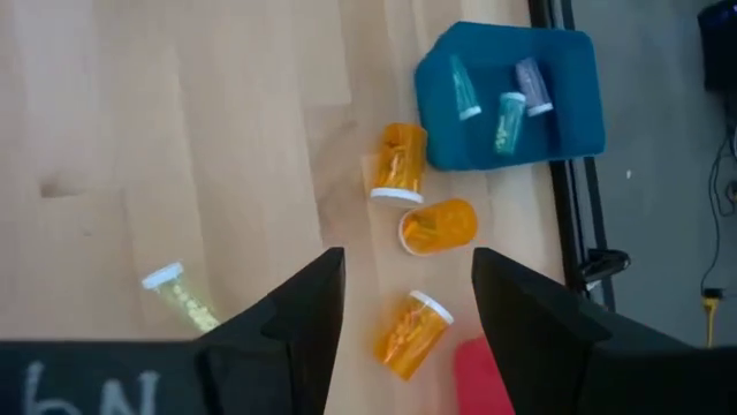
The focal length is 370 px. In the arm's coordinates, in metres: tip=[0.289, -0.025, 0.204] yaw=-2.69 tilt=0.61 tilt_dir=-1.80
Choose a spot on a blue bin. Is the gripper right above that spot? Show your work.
Blue bin: pixel (484, 137)
Where the gripper would land: (274, 253)
Gap right in the picture ≈ 0.222 m
Gap up in the picture ≈ 0.125 m
Picture right, in the arm's axes = (cos(yaw), sin(yaw)) = (cos(-2.69), sin(-2.69)) = (-0.900, -0.436)
Picture up, in the arm's axes = (-sin(yaw), cos(yaw)) = (0.436, -0.900)
Move = gap right × picture right + gap up × picture up = 0.222 × (-0.900, -0.436) + 0.125 × (0.436, -0.900) = (-0.145, -0.209) m
Goal = tip + move = (0.289, -0.025) + (-0.145, -0.209) = (0.144, -0.234) m
Distance to move = √((-0.145)² + (-0.209)²) = 0.254 m
Lined up (within 0.02 m)? 0.254 ≥ 0.02, so no
